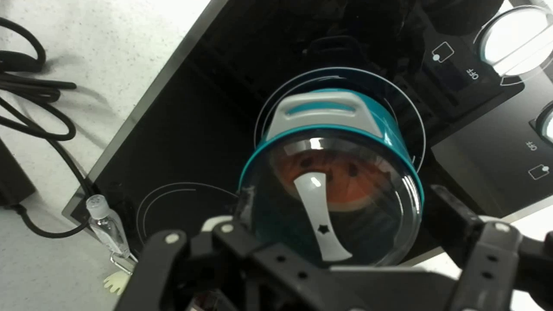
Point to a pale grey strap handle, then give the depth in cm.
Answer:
(317,202), 18.0 cm

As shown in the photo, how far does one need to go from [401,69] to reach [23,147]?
39.2 cm

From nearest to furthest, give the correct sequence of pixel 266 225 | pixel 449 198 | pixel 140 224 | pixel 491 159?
1. pixel 449 198
2. pixel 266 225
3. pixel 491 159
4. pixel 140 224

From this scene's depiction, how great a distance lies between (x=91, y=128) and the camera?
0.317 metres

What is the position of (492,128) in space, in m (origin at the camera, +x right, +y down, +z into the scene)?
(0.157, -0.020, 0.233)

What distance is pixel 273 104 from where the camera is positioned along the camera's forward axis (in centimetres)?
26.0

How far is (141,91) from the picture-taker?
0.928ft

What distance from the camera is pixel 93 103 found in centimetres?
30.1

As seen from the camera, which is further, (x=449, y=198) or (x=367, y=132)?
(x=367, y=132)

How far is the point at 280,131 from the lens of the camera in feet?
0.595

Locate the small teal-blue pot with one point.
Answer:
(386,120)

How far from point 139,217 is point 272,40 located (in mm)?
259

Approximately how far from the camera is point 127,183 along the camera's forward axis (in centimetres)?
34.5

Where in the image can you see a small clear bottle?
[108, 226]

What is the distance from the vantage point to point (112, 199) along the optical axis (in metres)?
0.363

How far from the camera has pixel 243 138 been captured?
28.3 cm

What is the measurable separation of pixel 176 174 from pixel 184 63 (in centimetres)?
11.7

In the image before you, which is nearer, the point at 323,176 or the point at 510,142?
the point at 323,176

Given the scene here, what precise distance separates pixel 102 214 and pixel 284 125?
0.885ft

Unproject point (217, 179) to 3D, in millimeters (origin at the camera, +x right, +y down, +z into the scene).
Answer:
(-59, 22, 314)
